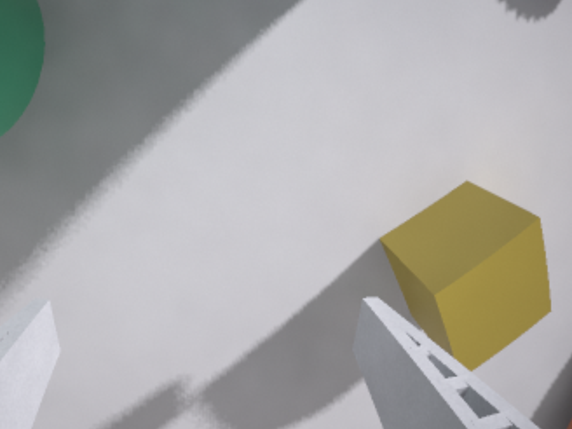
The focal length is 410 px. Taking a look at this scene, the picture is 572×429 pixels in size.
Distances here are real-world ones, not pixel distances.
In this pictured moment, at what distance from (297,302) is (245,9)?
96mm

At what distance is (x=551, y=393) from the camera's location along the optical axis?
8.10 inches

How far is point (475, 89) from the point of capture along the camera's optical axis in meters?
0.129

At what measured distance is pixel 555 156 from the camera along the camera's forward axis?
0.146m

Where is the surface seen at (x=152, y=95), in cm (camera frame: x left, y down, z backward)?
(3.7, -3.4, -11.0)

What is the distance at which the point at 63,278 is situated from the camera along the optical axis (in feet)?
0.402

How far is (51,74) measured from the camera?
101 mm

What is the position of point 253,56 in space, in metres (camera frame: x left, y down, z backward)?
(0.008, -0.045, -0.112)

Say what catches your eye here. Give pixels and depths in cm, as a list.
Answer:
- cube (471, 272): 10.4 cm

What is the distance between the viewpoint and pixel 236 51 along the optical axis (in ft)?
0.362

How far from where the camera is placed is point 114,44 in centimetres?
10.2

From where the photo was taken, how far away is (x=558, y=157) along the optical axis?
0.147 meters
